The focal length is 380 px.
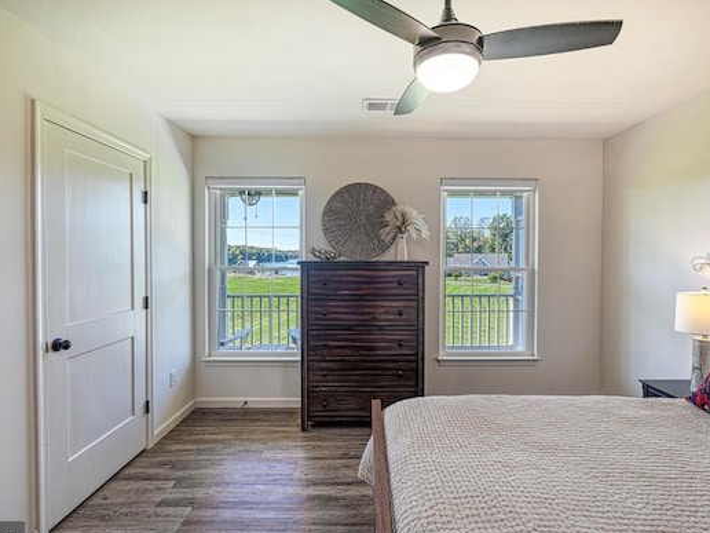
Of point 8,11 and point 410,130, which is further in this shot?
point 410,130

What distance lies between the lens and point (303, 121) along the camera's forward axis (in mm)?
3090

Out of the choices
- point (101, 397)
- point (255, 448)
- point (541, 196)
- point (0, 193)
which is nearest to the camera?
point (0, 193)

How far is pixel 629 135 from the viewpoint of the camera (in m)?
3.09

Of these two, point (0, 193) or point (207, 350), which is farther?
point (207, 350)

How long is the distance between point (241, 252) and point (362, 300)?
1.38 metres

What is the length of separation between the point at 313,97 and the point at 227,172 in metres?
1.36

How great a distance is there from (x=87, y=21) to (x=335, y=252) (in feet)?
7.24

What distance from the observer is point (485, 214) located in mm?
3579

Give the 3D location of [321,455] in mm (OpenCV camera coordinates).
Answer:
(-238, 1366, 2778)

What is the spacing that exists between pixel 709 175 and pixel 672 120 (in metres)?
0.57

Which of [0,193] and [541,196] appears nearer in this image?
[0,193]

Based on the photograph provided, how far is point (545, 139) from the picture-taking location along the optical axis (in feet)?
11.2

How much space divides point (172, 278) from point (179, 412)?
3.85 feet

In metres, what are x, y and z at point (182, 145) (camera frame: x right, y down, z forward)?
(-1.51, -1.07, 3.37)

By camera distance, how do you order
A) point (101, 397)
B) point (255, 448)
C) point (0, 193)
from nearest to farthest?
point (0, 193) → point (101, 397) → point (255, 448)

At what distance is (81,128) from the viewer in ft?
7.21

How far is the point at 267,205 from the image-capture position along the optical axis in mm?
3668

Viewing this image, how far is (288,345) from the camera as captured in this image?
3715 mm

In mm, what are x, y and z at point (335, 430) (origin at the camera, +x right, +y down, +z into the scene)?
(-157, 1345, 3139)

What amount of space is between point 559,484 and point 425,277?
2.40 meters

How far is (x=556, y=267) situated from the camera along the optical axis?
3492 mm

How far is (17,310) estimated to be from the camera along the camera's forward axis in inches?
73.0
